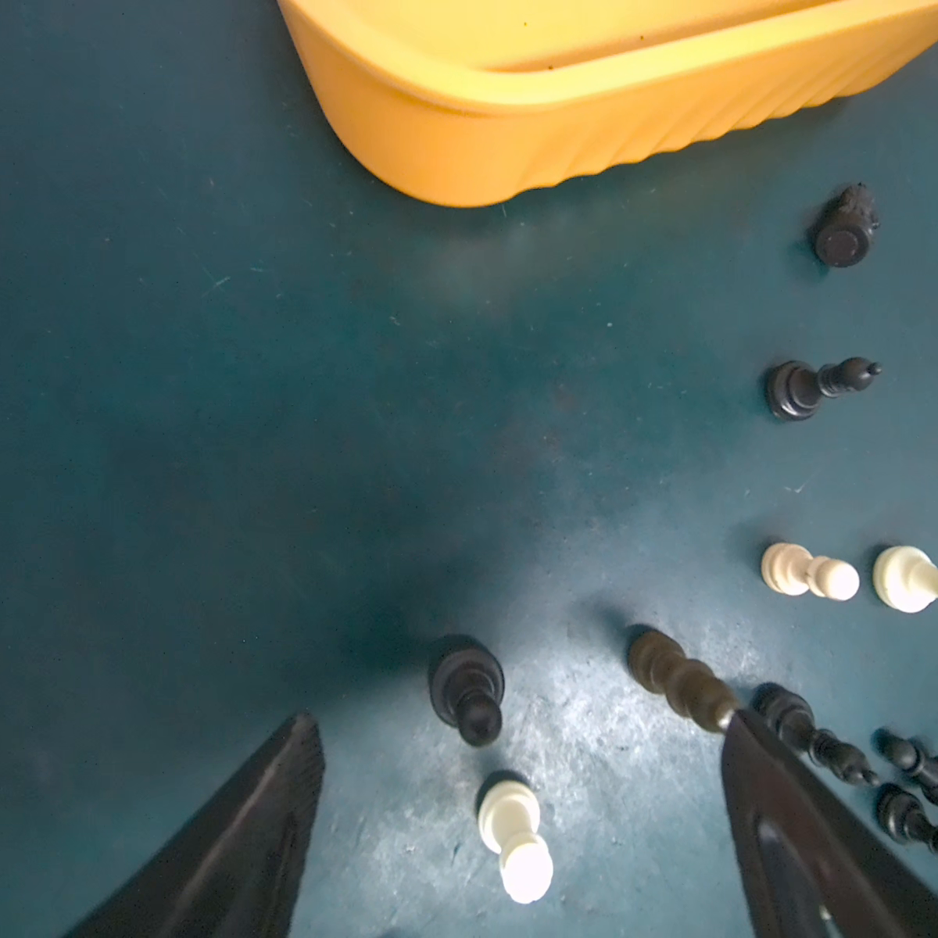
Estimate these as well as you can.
forward fingertip travel left to the small cream pawn seen at 514,837: 0.014 m
Wrist-cam up/down from the gripper's centerline toward the small cream pawn seen at 514,837: Down
sideways offset of the small cream pawn seen at 514,837 from fingertips: Left by 0.001 m
